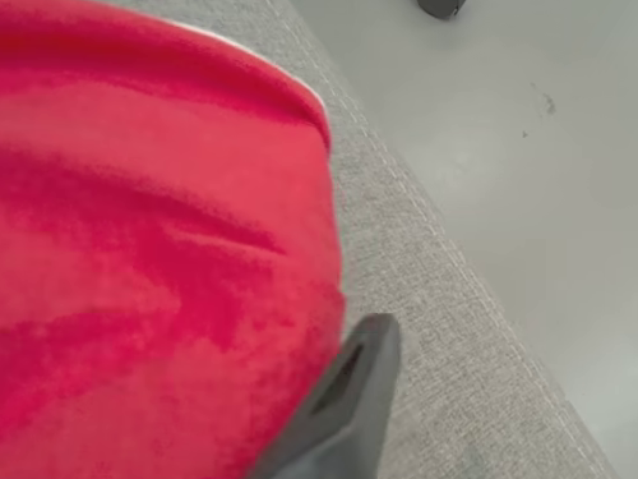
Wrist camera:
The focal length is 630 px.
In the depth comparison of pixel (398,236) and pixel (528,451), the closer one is pixel (528,451).
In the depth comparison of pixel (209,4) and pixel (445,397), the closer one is pixel (445,397).
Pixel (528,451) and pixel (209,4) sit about 174 mm from each other.
